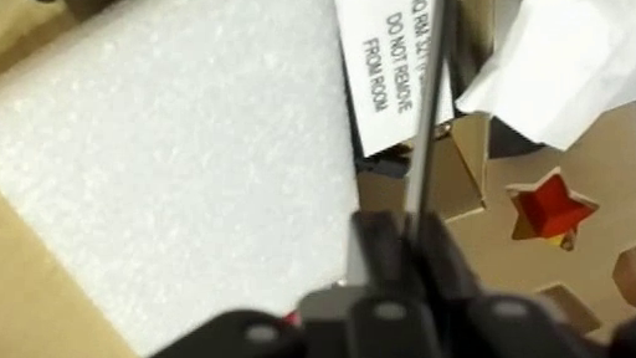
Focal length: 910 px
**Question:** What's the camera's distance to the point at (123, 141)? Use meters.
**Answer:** Its depth is about 0.258 m.

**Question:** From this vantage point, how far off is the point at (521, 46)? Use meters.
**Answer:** Roughly 0.330 m from the viewpoint.

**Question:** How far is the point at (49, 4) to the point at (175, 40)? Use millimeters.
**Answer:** It comes to 34 mm.

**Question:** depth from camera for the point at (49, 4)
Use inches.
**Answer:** About 9.1 in from the camera.

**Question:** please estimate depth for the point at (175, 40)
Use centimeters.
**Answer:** Looks like 24.1 cm.

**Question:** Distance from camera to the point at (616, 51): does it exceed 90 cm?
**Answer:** Nope

